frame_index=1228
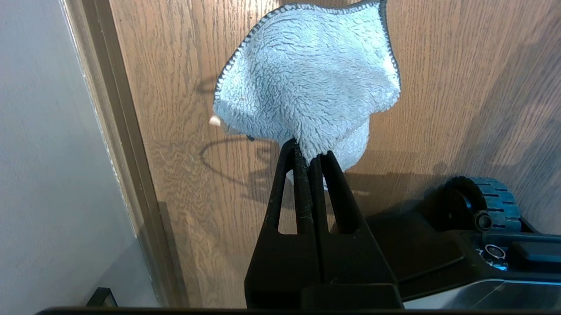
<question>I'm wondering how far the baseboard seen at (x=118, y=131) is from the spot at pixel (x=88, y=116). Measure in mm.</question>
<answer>51</answer>
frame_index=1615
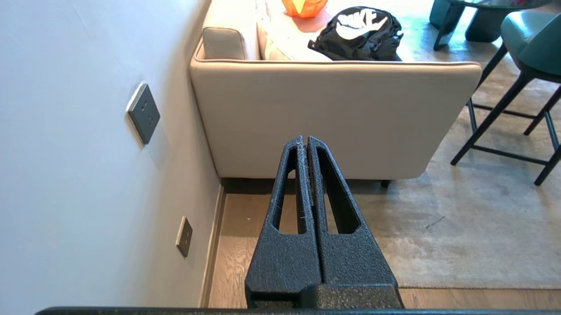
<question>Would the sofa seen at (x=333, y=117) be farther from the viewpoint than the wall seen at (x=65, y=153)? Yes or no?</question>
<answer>yes</answer>
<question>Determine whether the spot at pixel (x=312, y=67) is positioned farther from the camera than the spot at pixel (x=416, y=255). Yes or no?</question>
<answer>no</answer>
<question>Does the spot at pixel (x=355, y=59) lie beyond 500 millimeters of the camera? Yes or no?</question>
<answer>yes</answer>
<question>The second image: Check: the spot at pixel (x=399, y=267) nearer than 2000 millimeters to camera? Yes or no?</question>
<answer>yes</answer>
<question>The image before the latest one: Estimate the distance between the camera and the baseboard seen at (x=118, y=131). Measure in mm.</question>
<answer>440</answer>
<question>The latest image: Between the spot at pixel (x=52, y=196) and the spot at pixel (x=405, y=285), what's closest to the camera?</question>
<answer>spot at pixel (x=52, y=196)</answer>
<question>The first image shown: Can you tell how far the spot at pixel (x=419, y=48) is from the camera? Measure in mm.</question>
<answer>425</answer>
